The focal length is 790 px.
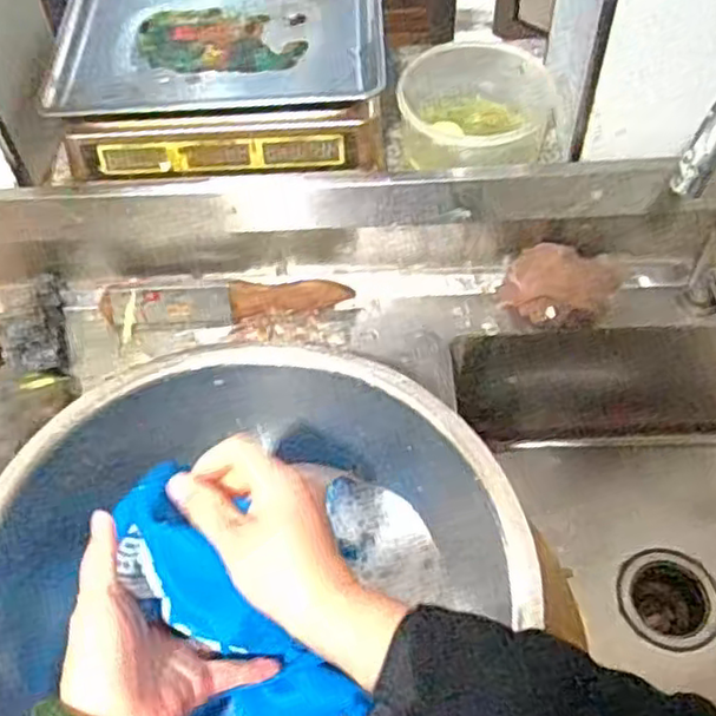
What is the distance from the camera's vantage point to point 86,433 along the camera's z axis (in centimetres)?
60.3

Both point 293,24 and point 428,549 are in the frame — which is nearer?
point 428,549

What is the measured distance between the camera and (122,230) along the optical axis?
2.697 feet

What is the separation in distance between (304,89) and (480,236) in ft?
0.766

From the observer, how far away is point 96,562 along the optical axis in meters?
0.452

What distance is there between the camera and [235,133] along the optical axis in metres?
0.788

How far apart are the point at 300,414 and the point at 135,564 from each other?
0.221 m

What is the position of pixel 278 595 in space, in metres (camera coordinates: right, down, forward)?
(-0.044, 0.130, 0.435)

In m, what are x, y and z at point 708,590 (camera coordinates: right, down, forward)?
(0.399, 0.264, 0.913)

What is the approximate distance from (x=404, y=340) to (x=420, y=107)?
0.275 metres

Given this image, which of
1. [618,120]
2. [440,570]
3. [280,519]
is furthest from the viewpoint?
[618,120]

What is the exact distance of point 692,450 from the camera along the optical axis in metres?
1.038

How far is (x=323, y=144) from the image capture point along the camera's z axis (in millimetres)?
788

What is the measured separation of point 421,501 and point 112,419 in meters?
0.255

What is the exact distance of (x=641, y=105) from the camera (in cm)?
75.4

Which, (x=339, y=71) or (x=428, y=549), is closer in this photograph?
(x=428, y=549)

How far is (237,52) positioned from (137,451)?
0.428 metres

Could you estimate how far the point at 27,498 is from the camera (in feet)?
1.852

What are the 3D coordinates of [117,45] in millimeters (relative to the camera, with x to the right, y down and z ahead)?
(-250, -325, 807)

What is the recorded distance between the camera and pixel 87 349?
837mm

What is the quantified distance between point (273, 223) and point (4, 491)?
384mm

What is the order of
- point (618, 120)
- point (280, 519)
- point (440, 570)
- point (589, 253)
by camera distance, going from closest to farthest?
point (280, 519) → point (440, 570) → point (618, 120) → point (589, 253)

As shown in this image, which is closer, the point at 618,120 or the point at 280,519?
the point at 280,519
